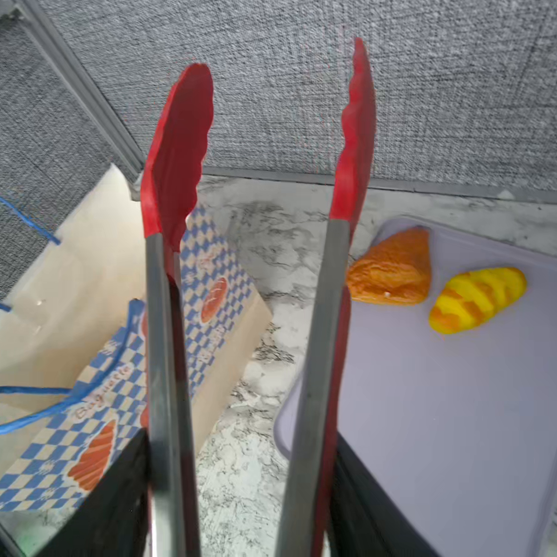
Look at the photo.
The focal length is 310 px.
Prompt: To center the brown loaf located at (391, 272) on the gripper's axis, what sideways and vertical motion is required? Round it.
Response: Move the gripper 21 cm right and 11 cm down.

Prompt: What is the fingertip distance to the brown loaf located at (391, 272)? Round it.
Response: 40 cm, roughly.

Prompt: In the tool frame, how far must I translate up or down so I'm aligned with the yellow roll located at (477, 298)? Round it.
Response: Move the gripper 11 cm down.

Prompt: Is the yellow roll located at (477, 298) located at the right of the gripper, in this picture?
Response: yep

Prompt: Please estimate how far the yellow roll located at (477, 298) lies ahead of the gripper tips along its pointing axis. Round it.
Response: 27 cm forward.

